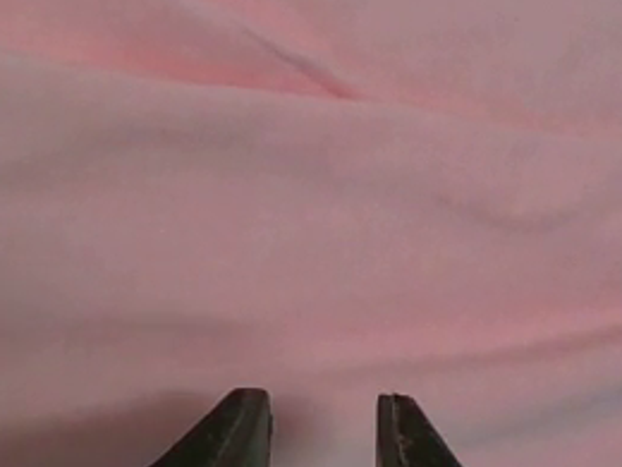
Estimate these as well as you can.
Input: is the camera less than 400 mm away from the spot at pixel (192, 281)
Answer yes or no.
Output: Yes
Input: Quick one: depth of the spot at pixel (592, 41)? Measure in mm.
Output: Around 206 mm
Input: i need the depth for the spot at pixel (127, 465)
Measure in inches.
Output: Around 6.6 in
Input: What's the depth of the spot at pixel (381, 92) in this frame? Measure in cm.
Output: Around 18.1 cm
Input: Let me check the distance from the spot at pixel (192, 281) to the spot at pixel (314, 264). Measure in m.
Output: Around 0.025 m
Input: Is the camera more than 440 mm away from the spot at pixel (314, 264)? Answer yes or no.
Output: No
